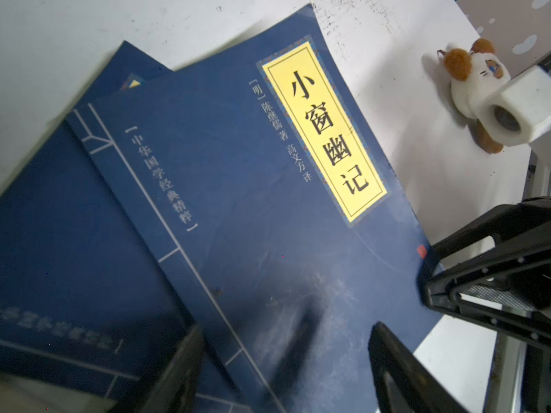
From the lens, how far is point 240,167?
4.54 inches

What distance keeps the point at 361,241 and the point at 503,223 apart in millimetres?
106

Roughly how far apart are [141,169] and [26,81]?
67mm

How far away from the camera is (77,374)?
9.1cm

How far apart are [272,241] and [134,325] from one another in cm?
6.6

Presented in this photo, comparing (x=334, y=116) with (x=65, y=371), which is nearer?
(x=65, y=371)

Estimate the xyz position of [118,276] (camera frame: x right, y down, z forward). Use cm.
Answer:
(-6.4, 2.7, 9.9)

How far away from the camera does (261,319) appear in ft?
0.364

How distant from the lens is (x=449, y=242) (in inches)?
6.29

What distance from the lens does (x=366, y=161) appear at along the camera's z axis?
5.34 inches

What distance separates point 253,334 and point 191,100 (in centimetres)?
10.8

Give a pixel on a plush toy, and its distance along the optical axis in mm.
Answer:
(471, 81), 211 mm

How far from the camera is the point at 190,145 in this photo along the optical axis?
110mm

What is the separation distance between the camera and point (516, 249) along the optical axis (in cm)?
11.0

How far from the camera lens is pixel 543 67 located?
10.9 cm

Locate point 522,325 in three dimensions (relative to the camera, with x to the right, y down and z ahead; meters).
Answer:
(0.125, 0.056, 0.113)

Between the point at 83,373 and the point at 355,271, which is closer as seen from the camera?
the point at 83,373

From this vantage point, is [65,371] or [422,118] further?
[422,118]
